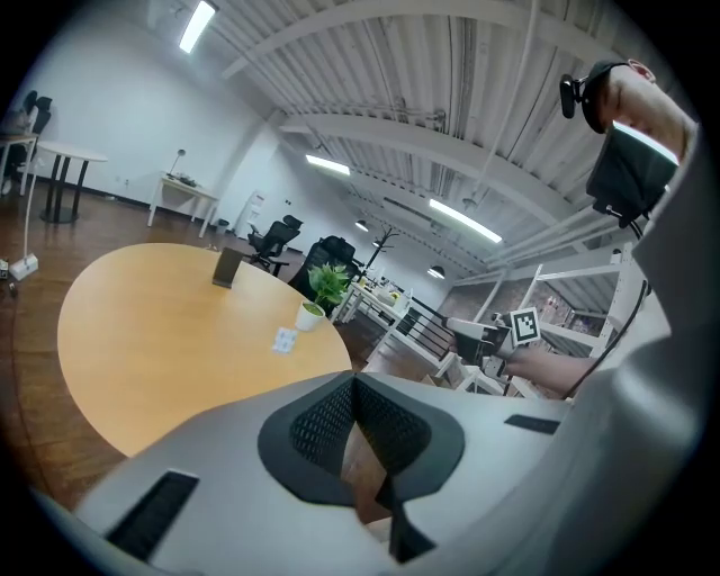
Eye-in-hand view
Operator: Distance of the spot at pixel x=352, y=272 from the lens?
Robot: Approximately 1.56 m.
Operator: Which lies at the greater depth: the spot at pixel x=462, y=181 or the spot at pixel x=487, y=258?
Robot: The spot at pixel x=487, y=258.
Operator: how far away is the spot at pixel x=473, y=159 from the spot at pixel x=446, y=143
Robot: Approximately 0.39 m.
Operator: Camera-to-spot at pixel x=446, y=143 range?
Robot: Approximately 1.59 m.
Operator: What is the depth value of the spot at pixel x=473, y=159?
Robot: Approximately 1.48 m.
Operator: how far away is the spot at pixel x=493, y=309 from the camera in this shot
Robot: Approximately 2.96 m.
